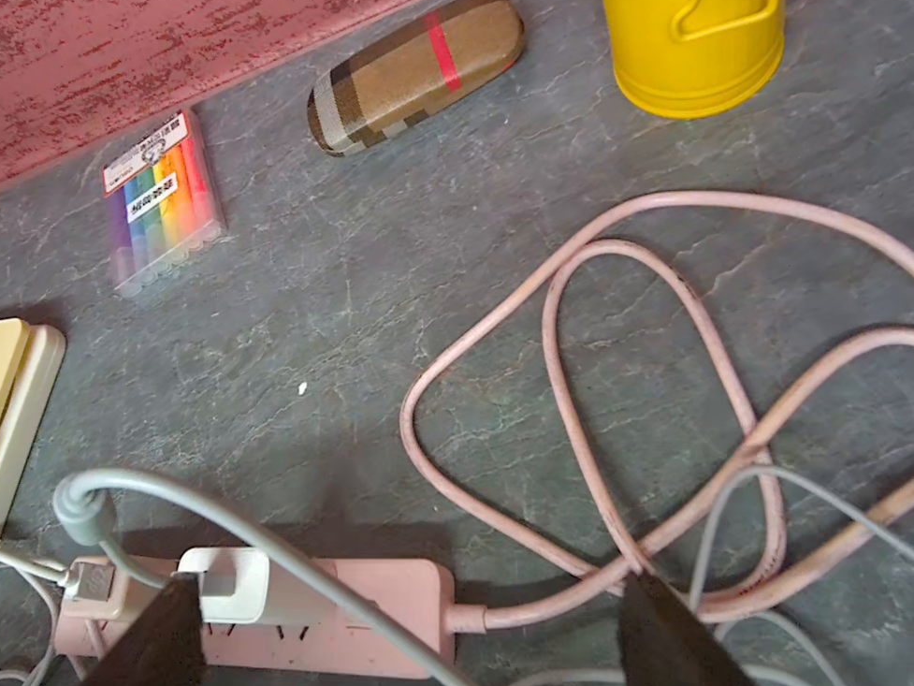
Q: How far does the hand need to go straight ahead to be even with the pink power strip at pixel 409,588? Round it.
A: 13 centimeters
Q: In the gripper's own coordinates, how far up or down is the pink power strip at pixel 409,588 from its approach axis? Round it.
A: down: 17 centimeters
